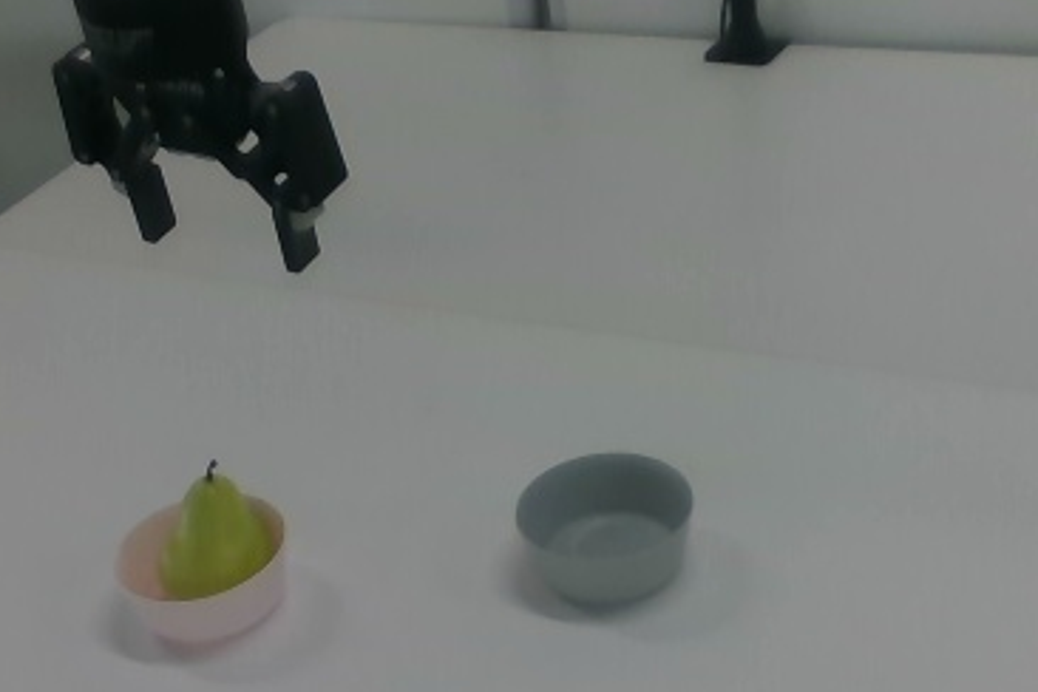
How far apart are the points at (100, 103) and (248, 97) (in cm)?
10.3
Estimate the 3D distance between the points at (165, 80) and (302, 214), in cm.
9.5
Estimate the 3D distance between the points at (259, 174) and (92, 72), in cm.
10.4
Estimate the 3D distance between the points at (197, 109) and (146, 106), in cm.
2.8
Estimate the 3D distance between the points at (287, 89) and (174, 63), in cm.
5.2
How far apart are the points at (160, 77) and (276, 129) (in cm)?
5.7
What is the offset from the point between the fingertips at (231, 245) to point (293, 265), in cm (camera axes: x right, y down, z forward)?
3.6, 1.3, -3.1
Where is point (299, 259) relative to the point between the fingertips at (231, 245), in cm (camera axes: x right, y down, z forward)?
3.9, 1.0, -3.1
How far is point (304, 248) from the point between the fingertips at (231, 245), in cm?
5.6
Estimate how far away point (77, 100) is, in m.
0.86
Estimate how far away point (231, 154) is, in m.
0.82
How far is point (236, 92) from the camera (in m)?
0.81
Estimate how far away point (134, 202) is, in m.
0.89
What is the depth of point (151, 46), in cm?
77.7
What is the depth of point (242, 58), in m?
0.81
